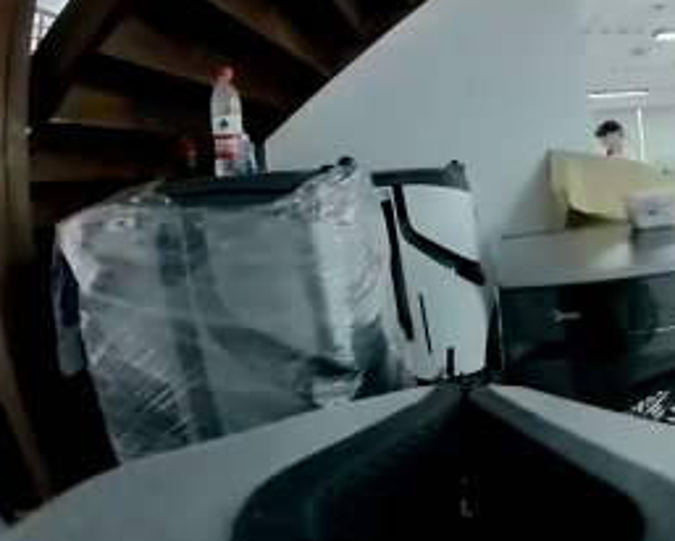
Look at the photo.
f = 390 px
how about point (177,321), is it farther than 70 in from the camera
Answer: no
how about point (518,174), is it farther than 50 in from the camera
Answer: yes
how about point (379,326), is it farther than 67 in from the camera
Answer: no
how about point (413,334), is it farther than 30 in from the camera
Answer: yes
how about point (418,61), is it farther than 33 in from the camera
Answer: yes
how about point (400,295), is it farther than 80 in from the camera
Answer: no
